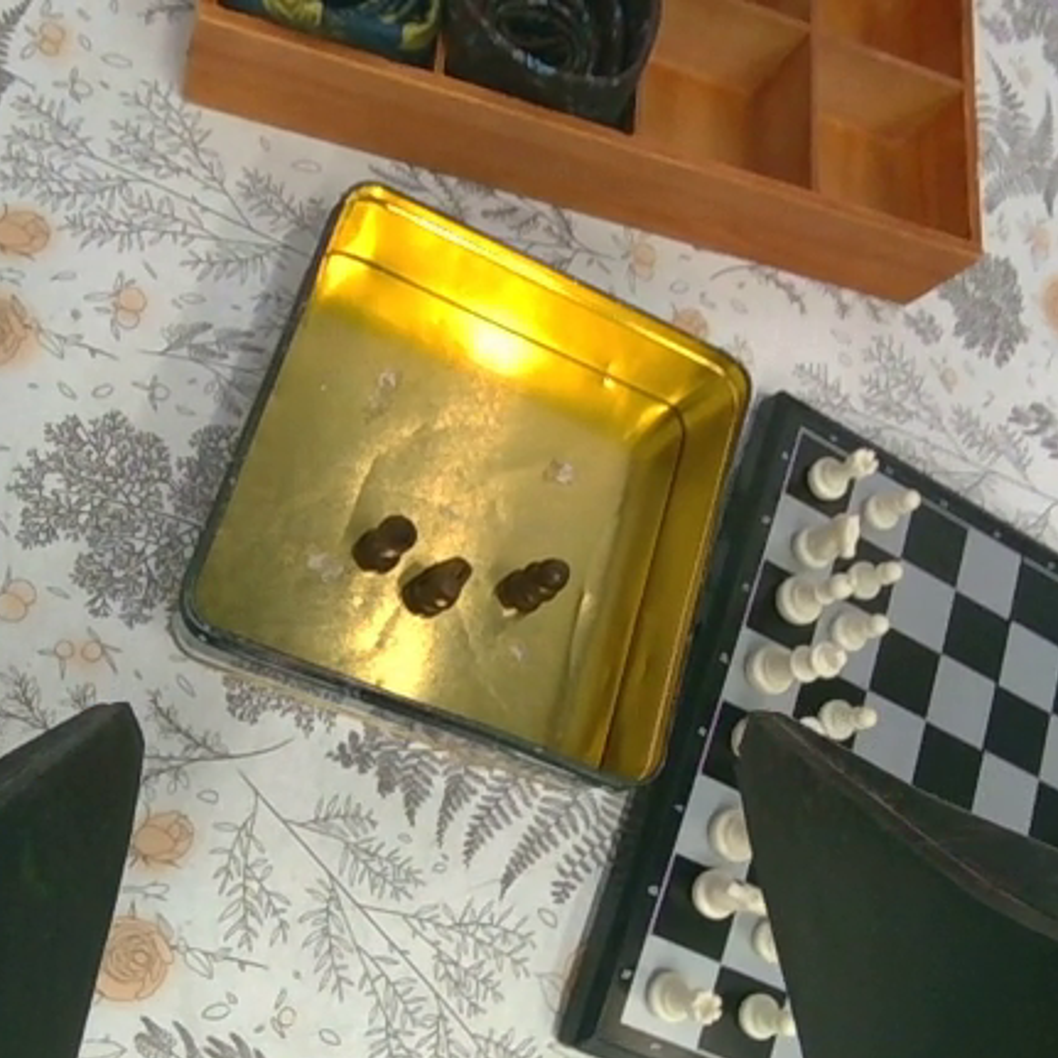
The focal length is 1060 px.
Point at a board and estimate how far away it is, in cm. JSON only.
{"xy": [992, 676], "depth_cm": 46.2}
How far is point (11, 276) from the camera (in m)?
0.371
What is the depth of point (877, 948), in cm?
10.2
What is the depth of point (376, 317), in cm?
41.0
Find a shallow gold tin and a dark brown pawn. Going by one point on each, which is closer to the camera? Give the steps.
Shallow gold tin: at (487, 406), depth ≈ 41.9 cm
Dark brown pawn: at (435, 587), depth ≈ 36.7 cm
Depths: 36.7 < 41.9
Answer: dark brown pawn
